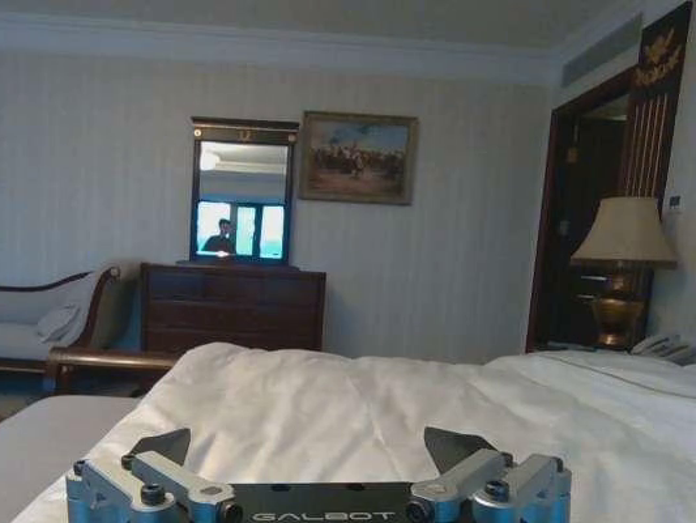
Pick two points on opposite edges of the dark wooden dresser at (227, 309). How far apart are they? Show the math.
True size ≈ 113.2 cm
Edges: (141, 308), (322, 311)
Size in pixels = √((322 - 141)² + (311 - 308)²) = 181 px
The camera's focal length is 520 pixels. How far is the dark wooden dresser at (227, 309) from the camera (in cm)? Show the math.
Distance from the camera = focal length · true size / size in pixels = 520 · 113.2 / 181 = 325.2 cm
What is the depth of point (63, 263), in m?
3.66
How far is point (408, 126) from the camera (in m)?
3.61
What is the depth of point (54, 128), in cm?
355.2
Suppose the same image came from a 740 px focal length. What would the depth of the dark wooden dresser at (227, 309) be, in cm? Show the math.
Distance from the camera = focal length · true size / size in pixels = 740 · 113.2 / 181 = 462.8 cm
